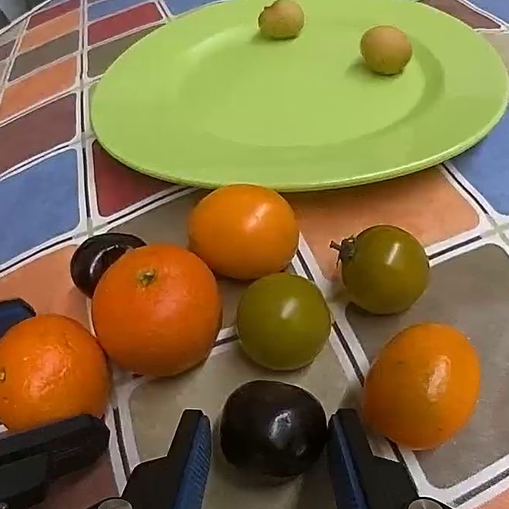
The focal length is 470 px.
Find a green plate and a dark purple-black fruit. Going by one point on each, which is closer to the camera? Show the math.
Green plate: pixel (209, 102), depth ≈ 23.0 cm
Dark purple-black fruit: pixel (271, 426), depth ≈ 11.3 cm
Depths: 11.3 < 23.0
Answer: dark purple-black fruit
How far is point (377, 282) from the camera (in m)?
0.136
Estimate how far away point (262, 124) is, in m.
0.213
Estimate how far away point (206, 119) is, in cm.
22.1
